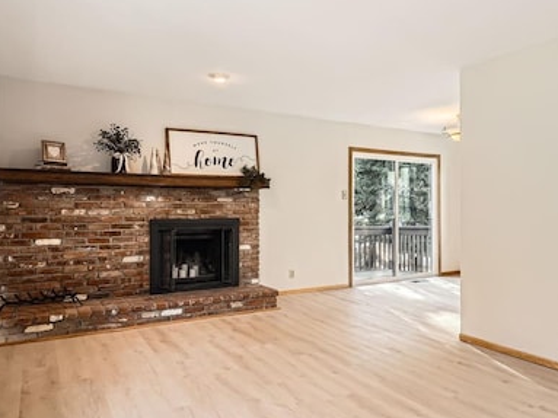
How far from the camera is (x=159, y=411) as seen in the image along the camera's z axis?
292cm

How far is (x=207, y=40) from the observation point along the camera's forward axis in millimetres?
3668

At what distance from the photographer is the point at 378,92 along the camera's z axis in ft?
16.7

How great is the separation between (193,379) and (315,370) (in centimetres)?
84

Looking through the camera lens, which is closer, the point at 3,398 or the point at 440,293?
the point at 3,398

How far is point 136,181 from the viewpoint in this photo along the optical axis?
17.1ft

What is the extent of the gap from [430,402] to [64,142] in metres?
4.30

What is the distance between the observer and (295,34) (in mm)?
3471

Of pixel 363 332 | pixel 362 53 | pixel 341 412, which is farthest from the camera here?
pixel 363 332

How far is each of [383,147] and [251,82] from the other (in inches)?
122

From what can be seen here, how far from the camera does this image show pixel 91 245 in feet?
17.1

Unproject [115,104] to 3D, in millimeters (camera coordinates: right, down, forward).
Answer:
(-1726, -1133, 5478)

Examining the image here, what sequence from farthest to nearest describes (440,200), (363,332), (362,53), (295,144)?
(440,200)
(295,144)
(363,332)
(362,53)

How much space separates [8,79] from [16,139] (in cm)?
58

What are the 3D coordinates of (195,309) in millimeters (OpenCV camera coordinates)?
(-835, 1036, 5232)

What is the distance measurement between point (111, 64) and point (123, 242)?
73.6 inches

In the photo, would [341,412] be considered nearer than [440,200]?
Yes

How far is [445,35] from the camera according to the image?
132 inches

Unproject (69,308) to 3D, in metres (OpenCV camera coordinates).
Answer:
(-1.89, 0.90, 4.76)

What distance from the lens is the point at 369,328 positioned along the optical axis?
4.65 m

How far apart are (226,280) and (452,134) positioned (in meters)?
3.13

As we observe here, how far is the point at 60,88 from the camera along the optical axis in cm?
523

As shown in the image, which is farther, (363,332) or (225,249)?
(225,249)
